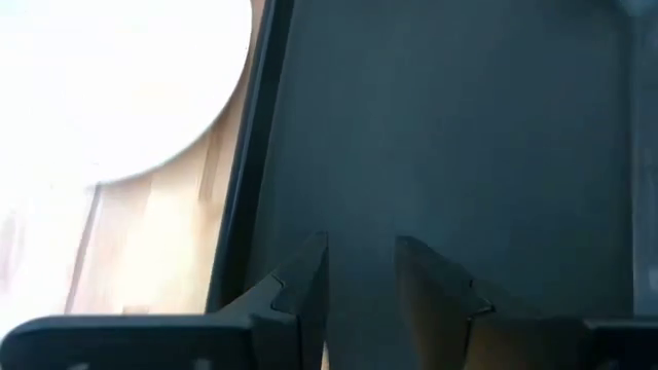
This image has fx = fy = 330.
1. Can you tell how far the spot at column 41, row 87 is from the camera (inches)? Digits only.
13.1
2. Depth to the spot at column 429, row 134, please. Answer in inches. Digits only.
12.3
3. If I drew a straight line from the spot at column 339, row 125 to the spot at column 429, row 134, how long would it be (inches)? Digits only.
3.3
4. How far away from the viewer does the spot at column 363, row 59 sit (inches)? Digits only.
13.0
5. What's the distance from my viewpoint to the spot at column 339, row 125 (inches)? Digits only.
12.4
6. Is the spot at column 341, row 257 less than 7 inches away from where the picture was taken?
nope
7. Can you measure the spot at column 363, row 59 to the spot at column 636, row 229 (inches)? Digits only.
11.2
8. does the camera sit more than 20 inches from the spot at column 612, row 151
nope
